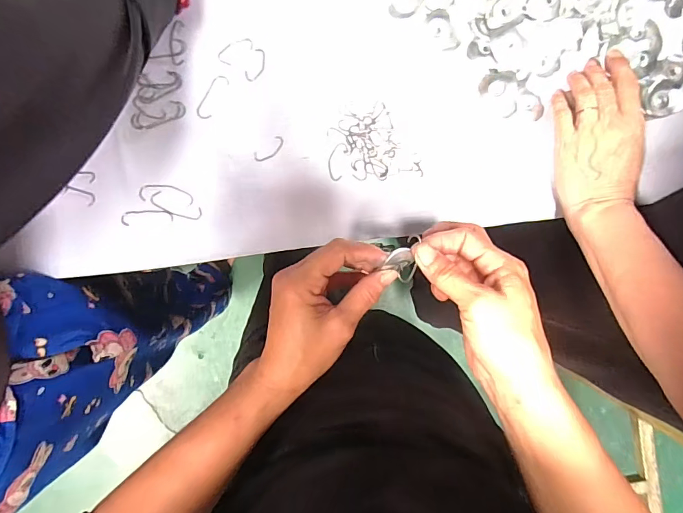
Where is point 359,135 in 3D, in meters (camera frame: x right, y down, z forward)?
(0.018, -0.118, 0.394)

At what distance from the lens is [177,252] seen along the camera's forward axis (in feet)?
1.266

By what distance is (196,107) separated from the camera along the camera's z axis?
384 millimetres

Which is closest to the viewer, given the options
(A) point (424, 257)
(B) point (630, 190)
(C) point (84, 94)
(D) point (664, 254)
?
(C) point (84, 94)

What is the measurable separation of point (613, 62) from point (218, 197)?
399 mm

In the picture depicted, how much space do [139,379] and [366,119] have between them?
407 millimetres

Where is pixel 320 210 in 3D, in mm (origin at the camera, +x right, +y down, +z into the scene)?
(-21, -45, 398)

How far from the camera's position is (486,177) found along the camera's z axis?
1.337ft

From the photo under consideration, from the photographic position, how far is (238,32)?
0.380 metres

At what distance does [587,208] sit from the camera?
0.379m

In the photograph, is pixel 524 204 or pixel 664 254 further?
pixel 524 204

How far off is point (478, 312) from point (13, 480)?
359mm

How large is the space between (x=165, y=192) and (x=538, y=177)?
0.371 meters

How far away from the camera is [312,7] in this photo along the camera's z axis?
0.386 m

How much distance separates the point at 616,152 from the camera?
0.359 metres

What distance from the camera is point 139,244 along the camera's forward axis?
386mm

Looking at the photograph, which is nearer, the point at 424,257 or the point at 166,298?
the point at 424,257

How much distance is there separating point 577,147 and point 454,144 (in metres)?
0.110

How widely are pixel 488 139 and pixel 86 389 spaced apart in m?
0.447

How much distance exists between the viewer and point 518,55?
38.4cm

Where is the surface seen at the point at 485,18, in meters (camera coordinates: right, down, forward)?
(0.137, -0.227, 0.383)

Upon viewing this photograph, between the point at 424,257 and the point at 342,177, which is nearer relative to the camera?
the point at 424,257

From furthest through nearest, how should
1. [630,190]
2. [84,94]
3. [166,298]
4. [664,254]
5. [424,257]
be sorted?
[166,298] → [630,190] → [664,254] → [424,257] → [84,94]
